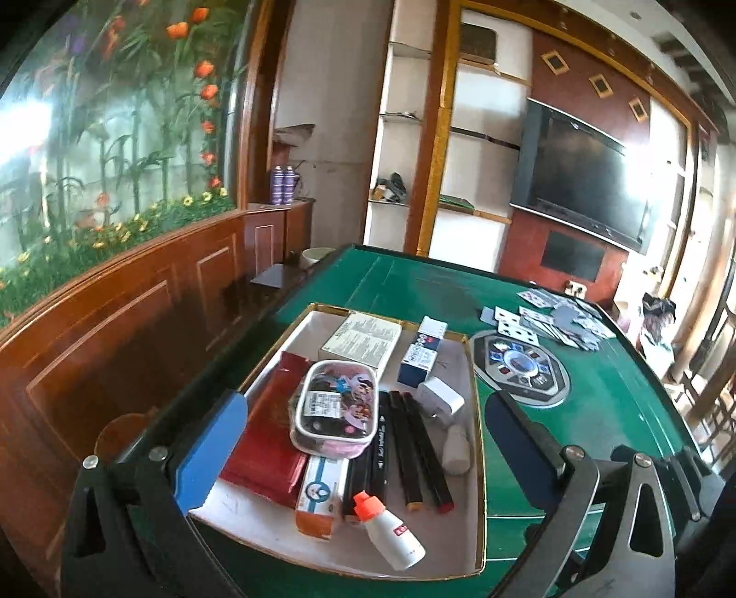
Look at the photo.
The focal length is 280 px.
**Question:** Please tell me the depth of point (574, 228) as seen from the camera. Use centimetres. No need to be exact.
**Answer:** 145 centimetres

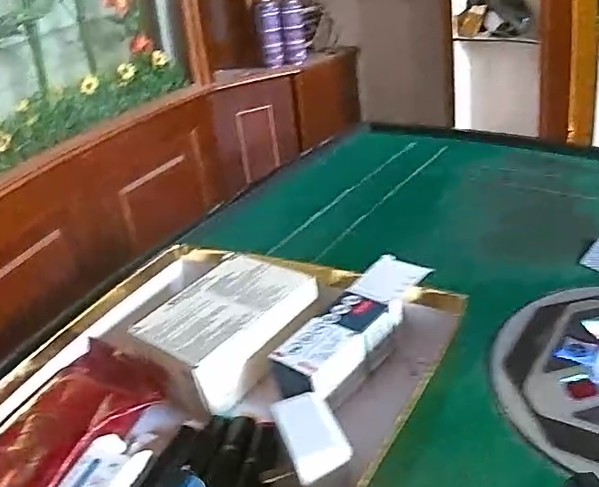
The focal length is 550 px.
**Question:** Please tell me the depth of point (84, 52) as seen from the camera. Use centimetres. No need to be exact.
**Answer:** 120 centimetres

